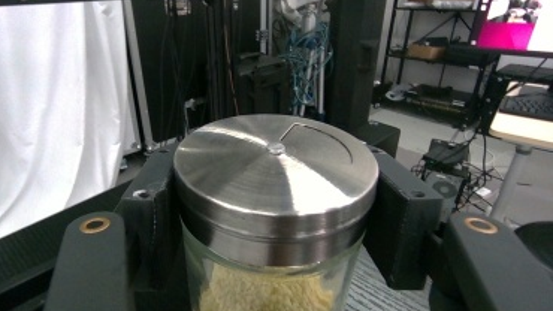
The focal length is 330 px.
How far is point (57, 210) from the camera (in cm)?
152.3
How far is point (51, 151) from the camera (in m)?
1.518
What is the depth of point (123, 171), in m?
1.851
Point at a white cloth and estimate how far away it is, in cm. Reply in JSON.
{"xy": [26, 114], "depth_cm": 145.0}
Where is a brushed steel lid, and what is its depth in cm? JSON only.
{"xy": [277, 174], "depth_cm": 7.7}
